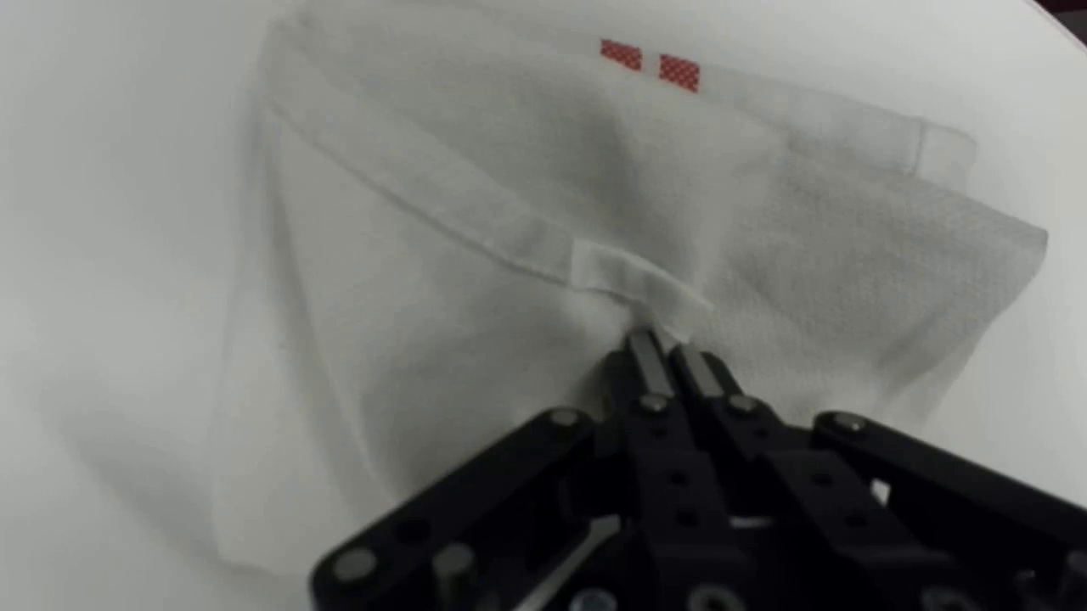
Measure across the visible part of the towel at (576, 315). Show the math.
True size ≈ 20.0 cm
Edges: (239, 274), (962, 363)
Size in pixels = sqrt((962 - 239)^2 + (363 - 274)^2) = 728 px
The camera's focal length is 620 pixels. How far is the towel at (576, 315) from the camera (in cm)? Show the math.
Distance from the camera = focal length * true size / size in pixels = 620 * 20.0 / 728 = 17.0 cm
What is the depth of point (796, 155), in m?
0.164
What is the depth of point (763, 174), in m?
0.164
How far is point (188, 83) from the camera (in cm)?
15.3
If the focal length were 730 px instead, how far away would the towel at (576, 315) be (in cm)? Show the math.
Distance from the camera = focal length * true size / size in pixels = 730 * 20.0 / 728 = 20.1 cm
